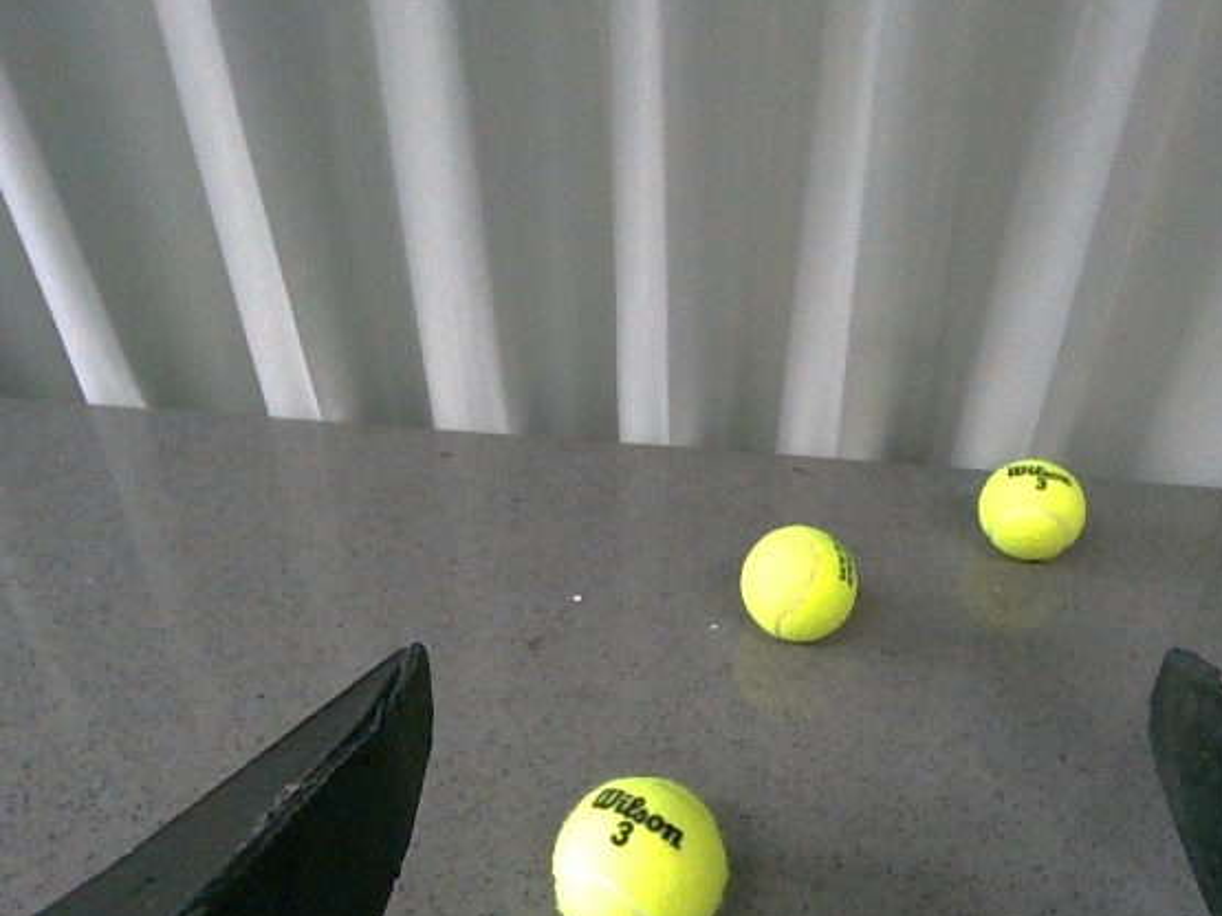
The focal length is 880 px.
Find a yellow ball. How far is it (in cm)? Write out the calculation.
Position in the image: (639, 855)
Edges: (556, 882), (725, 854)
Span in pixels = √((725 - 556)² + (882 - 854)²) = 171 px
Actual span ≈ 6.6 cm
Depth = focal length × actual span / span in pixels = 880 × 6.6 / 171 = 34.0 cm
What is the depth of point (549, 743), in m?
0.44
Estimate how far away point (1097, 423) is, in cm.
70.6
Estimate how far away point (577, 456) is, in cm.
69.2
